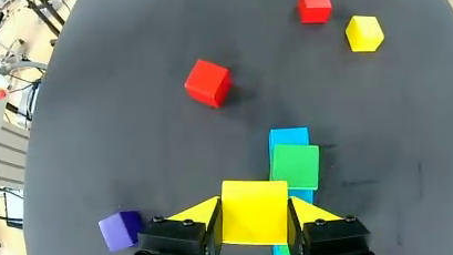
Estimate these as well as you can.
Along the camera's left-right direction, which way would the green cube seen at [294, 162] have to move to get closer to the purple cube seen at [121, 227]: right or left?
left

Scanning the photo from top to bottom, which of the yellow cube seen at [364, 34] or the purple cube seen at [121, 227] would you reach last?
the purple cube

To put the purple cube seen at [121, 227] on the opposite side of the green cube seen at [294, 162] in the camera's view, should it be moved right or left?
right

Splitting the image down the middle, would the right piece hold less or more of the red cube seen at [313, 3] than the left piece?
more

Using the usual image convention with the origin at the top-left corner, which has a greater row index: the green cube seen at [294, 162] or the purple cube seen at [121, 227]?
the purple cube

